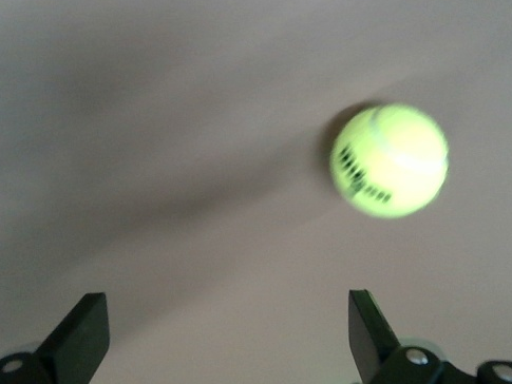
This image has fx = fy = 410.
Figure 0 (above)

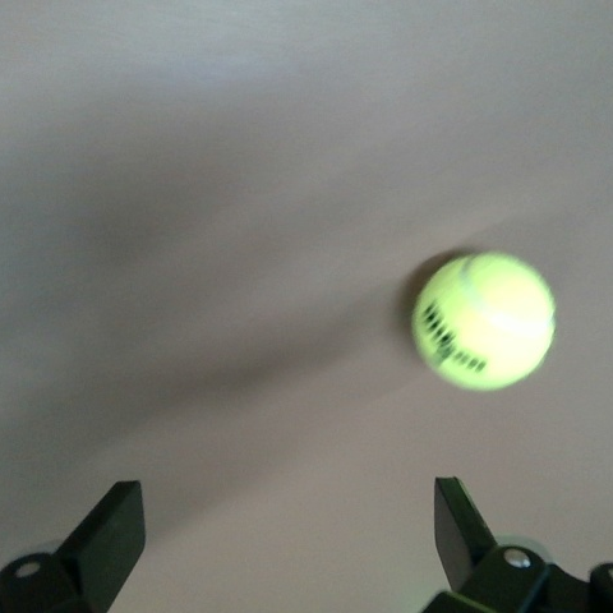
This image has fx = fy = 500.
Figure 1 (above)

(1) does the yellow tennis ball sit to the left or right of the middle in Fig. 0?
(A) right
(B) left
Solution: A
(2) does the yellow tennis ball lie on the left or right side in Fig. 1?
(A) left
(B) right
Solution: B
